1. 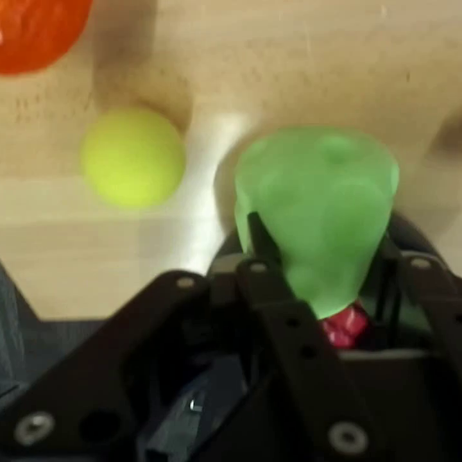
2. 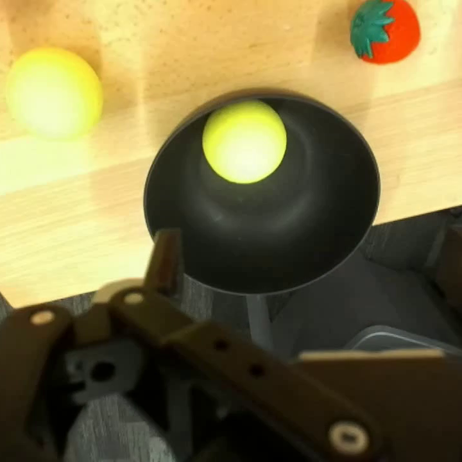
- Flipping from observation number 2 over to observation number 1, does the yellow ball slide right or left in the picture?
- Left
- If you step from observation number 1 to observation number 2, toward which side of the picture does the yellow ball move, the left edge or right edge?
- Right edge
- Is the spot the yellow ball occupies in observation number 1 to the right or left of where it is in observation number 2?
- Left
